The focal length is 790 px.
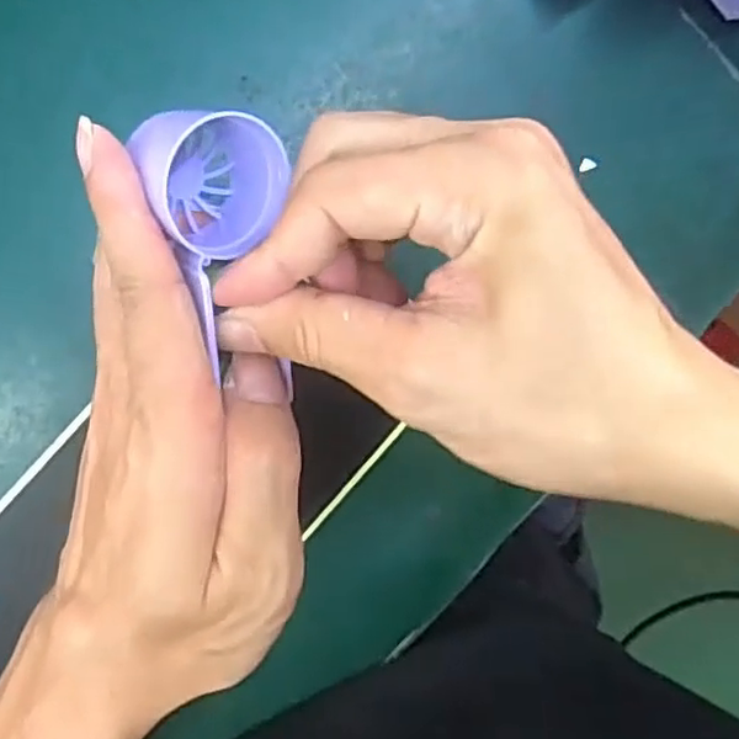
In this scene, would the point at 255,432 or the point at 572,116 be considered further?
the point at 572,116

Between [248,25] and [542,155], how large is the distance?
189mm

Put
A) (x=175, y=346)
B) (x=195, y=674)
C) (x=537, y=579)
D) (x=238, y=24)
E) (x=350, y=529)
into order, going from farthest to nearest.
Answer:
(x=537, y=579) > (x=350, y=529) > (x=238, y=24) > (x=195, y=674) > (x=175, y=346)

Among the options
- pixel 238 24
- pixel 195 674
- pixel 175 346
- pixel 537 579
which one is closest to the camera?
pixel 175 346

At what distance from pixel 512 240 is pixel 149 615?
0.452 ft

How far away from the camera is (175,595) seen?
21.2cm

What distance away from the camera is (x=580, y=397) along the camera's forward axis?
7.25 inches

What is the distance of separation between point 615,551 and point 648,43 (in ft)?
1.232

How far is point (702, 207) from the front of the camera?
365mm

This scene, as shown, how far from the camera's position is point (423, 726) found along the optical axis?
336mm

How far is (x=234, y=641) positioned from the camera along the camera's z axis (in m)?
0.226

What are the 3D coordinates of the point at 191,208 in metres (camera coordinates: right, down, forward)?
(-0.054, -0.049, 0.230)

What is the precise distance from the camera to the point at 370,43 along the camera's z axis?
326 millimetres

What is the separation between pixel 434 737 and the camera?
0.330m

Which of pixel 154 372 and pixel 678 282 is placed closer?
pixel 154 372

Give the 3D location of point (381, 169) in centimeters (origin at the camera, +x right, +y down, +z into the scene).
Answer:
(0.3, -4.8, 18.3)

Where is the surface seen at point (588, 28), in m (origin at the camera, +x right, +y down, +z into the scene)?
(0.097, -0.152, 0.346)

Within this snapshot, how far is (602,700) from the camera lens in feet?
1.106

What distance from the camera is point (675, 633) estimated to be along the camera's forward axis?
0.576 m

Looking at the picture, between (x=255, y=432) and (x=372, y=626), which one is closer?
(x=255, y=432)

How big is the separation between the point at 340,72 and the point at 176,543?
21.2 cm

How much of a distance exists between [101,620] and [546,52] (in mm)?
288

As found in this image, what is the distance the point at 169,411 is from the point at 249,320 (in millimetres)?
32
